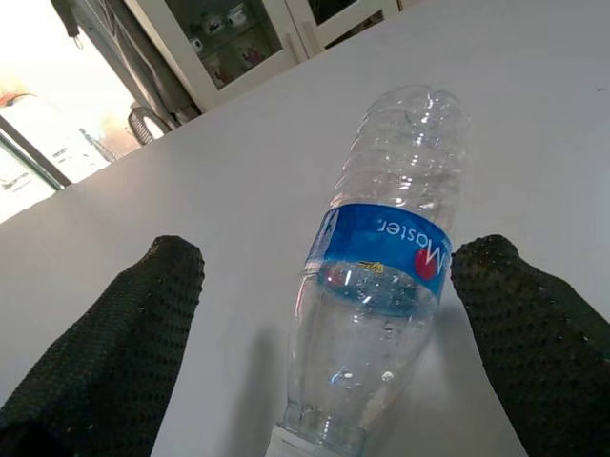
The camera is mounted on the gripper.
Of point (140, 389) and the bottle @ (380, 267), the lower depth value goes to point (140, 389).
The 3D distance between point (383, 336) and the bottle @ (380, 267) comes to 0.022 metres.
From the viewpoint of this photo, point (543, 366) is 0.067 metres away.
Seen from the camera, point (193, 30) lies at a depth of 0.979 metres.
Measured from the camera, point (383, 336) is 0.121 metres away.
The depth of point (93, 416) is 0.056 metres.
